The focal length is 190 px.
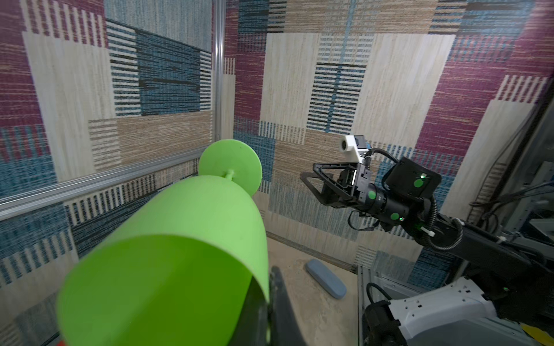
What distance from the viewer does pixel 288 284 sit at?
702 mm

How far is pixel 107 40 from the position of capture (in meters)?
0.455

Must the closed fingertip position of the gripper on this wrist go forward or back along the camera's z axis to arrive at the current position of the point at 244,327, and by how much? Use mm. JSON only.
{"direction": "back", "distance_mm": 38}

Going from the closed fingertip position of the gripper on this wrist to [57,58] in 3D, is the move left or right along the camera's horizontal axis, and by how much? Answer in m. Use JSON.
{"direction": "left", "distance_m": 0.417}

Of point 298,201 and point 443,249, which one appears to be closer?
point 443,249

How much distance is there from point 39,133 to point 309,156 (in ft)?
2.413

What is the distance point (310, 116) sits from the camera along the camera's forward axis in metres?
0.729

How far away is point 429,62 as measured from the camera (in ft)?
1.828

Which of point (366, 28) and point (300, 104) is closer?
point (366, 28)

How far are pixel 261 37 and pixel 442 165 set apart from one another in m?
0.741

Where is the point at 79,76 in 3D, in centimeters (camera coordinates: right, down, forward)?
(-41.2, -18.7, 42.3)

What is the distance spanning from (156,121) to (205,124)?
241 millimetres

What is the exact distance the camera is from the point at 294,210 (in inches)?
34.42

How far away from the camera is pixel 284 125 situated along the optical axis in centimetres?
78.2

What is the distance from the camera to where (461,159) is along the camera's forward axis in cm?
59.5

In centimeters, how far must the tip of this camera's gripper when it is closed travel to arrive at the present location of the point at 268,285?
2.4

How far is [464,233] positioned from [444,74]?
0.426 meters

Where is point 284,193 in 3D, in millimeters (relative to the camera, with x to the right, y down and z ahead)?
(74, 108, 870)

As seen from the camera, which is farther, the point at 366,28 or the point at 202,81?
the point at 202,81

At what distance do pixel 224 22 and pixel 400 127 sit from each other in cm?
74.3

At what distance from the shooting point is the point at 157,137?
0.647 metres

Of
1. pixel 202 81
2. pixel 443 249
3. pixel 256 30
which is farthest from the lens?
pixel 202 81

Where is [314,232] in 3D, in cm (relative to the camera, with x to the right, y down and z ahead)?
(20.6, 27.2, 86.7)

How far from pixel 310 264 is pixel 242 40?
0.864m

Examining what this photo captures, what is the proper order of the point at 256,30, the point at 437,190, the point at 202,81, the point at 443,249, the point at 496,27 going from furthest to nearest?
the point at 202,81 → the point at 256,30 → the point at 437,190 → the point at 496,27 → the point at 443,249

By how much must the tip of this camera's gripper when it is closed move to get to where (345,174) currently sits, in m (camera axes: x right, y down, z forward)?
(0.159, -0.037, 0.302)

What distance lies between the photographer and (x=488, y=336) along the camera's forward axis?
628 millimetres
